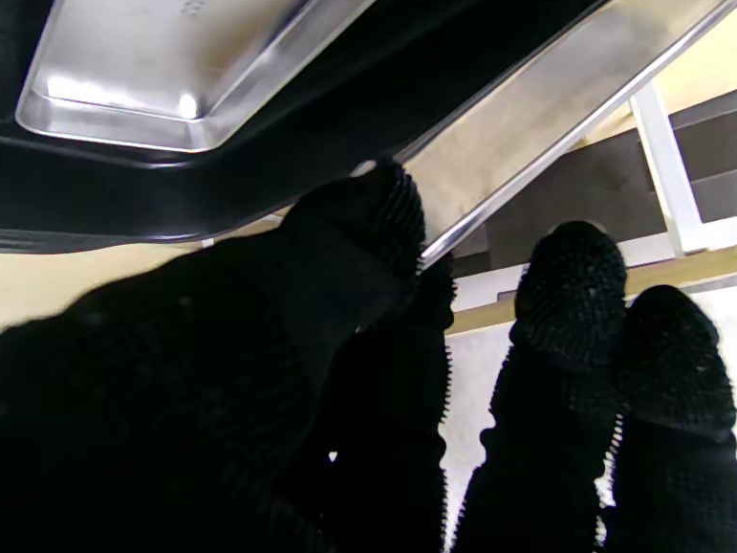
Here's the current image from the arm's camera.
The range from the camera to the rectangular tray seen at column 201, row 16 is 24.1 centimeters.
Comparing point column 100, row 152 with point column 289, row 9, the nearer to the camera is point column 289, row 9.
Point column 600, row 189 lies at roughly 51.9 centimeters from the camera.
